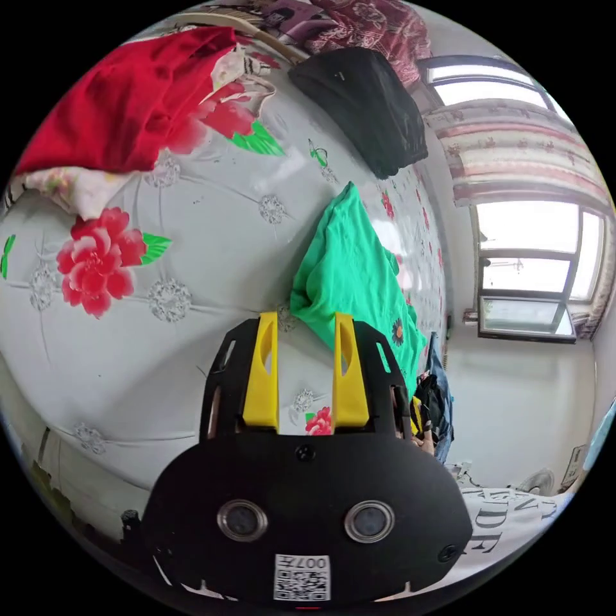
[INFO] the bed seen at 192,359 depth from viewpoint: 0.11 meters
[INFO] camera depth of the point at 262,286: 0.15 meters
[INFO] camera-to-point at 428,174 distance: 0.91 meters
